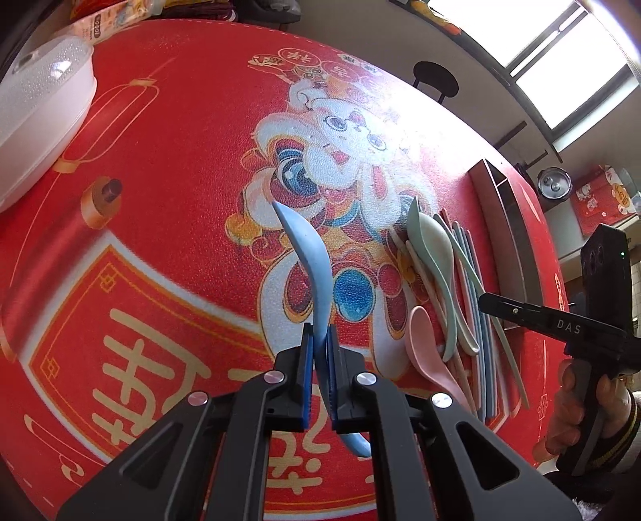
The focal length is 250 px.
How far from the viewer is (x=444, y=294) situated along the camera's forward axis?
0.617ft

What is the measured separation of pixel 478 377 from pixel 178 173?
0.324 metres

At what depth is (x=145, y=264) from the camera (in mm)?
129

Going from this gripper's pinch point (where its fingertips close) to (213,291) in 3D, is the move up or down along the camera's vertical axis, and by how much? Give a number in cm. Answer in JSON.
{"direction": "up", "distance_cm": 2.0}

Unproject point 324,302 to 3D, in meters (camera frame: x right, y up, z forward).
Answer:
(0.003, -0.016, 0.113)

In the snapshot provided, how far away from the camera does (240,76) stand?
0.738 feet

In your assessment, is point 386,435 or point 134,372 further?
point 134,372

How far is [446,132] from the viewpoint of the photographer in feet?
1.239

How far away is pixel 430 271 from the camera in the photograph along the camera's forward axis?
0.663 ft

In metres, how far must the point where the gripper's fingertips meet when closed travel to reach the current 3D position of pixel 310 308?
0.032

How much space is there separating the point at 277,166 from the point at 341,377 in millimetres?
171

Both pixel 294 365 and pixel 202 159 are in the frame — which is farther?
pixel 202 159

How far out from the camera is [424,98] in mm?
415

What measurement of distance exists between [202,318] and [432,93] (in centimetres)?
141.5

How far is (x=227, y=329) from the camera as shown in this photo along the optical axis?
0.137 meters

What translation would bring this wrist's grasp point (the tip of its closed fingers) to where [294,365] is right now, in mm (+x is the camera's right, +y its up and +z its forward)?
(-9, -3, -41)

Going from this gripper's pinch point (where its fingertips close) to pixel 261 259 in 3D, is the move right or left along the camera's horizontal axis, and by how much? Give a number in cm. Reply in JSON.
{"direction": "left", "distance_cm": 3.8}

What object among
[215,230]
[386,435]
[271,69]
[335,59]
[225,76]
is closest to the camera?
[386,435]

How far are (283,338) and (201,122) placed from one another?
0.200m

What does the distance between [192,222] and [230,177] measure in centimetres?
4.8

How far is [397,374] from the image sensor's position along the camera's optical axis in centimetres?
16.7

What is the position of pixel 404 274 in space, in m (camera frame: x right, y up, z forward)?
(0.074, -0.006, 0.202)

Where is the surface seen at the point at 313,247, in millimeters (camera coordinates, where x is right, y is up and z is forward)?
(-2, 9, 114)

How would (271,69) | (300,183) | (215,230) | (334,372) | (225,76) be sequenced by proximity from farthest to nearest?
(271,69)
(225,76)
(300,183)
(215,230)
(334,372)

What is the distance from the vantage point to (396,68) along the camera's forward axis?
2.853ft

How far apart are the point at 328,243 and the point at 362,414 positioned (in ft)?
0.442

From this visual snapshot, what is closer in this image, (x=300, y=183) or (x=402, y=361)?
(x=402, y=361)
